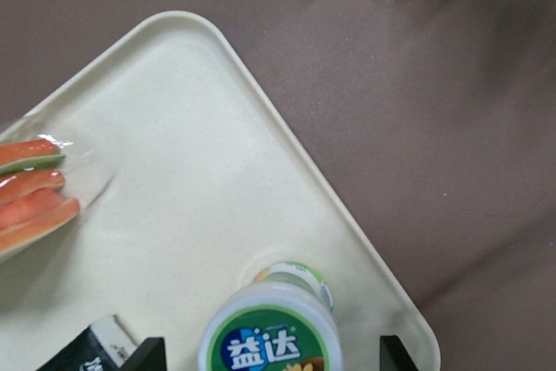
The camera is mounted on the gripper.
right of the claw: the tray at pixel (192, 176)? Nope
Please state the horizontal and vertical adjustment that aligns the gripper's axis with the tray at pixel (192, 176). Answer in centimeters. 5.4 cm left; 6.7 cm up.
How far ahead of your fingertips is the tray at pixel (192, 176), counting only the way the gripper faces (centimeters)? Roughly 7.1 cm.
